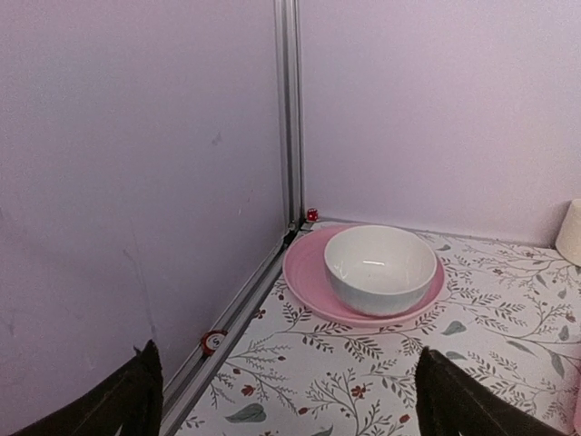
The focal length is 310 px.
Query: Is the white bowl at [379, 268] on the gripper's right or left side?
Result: right
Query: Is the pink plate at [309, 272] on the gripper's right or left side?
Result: right
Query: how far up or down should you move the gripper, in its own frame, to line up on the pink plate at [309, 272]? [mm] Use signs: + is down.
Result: 134
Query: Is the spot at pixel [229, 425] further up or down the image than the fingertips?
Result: down
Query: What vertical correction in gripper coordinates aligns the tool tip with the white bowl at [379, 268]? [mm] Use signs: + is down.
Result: 114
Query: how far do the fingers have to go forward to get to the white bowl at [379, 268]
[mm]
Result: 216
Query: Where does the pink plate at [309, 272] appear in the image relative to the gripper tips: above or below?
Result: above
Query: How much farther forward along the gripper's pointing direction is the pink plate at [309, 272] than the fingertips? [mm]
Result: 239
